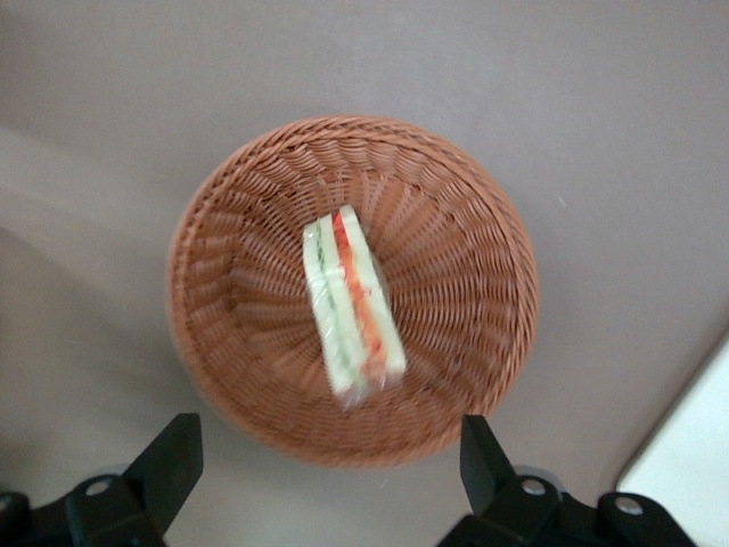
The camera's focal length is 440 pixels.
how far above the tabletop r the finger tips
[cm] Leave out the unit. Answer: 24.1
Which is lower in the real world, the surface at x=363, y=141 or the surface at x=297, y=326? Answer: surface at x=297, y=326
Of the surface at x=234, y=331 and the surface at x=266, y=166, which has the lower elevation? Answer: surface at x=234, y=331
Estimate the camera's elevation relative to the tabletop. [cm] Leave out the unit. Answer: 38.2
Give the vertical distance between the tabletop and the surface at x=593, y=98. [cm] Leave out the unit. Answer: 0.0
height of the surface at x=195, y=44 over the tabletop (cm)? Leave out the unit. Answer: 0.0
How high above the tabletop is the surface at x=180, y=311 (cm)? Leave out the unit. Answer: 5.7
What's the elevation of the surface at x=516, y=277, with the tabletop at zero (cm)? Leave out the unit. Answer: 5.1
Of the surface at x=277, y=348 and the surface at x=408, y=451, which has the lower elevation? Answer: surface at x=277, y=348
